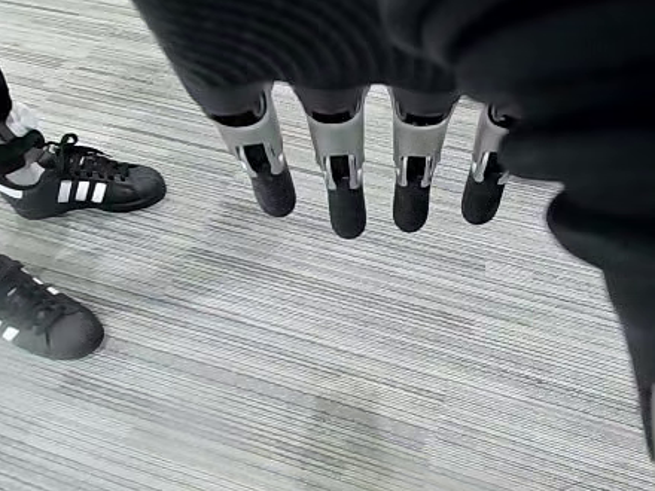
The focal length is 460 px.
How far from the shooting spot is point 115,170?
2.425 ft

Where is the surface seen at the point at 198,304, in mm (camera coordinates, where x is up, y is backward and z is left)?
(-81, -650, 173)

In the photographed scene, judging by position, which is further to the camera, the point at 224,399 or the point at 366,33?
the point at 224,399

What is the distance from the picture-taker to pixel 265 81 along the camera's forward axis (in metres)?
0.092

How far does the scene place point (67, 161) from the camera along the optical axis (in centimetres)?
73.2

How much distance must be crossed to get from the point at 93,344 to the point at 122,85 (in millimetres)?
477

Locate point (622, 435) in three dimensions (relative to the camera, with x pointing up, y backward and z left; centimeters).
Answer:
(-21.8, -49.1, -34.0)

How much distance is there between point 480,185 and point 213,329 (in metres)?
0.525

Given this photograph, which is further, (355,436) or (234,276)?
(234,276)

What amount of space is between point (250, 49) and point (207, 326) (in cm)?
58.3

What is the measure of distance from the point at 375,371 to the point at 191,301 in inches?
10.64

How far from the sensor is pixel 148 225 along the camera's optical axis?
72.6 cm

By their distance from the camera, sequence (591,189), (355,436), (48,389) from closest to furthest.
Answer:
(591,189)
(355,436)
(48,389)

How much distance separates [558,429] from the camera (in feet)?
1.658

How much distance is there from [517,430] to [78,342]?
1.821 feet

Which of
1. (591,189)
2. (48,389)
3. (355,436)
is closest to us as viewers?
(591,189)

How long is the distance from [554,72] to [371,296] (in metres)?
0.572

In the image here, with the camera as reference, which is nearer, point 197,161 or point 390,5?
point 390,5

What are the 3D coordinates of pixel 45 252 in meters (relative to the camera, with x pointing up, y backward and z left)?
(-0.013, -0.726, 0.404)

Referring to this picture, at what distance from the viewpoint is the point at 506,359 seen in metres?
0.554

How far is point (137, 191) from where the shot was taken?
73.1 centimetres

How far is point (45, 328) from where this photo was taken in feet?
2.027

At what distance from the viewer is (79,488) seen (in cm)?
55.5
